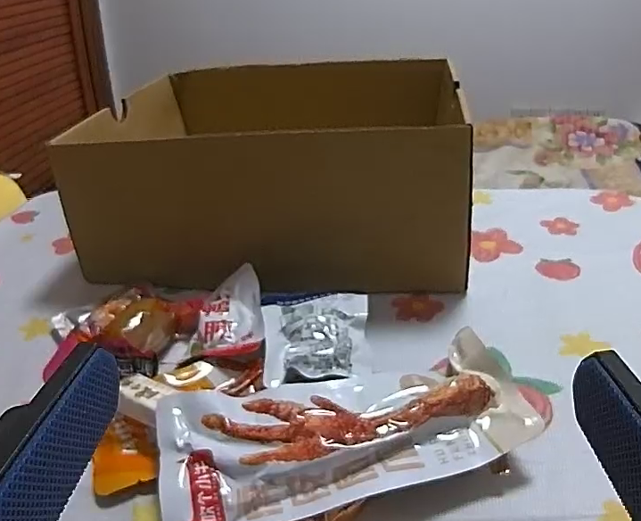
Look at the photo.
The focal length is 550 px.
- Which one is less deep in the scene, the open cardboard box at x=273, y=198 or the spot at x=160, y=17?
- the open cardboard box at x=273, y=198
- Find a silver packet. Give the pixel, then the depth in centimetres.
- x=317, y=336, 30 centimetres
